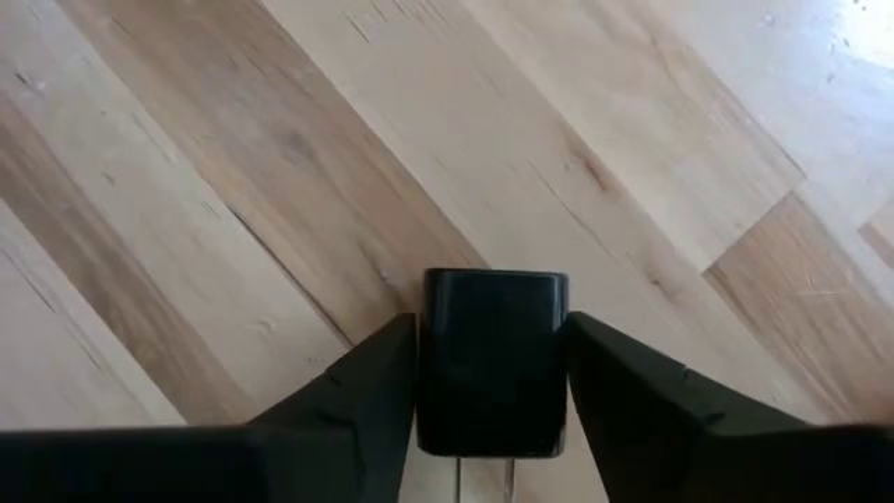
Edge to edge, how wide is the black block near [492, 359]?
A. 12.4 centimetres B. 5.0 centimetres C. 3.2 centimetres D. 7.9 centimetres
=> C. 3.2 centimetres
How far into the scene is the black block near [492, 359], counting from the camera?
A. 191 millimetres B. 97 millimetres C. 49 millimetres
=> B. 97 millimetres
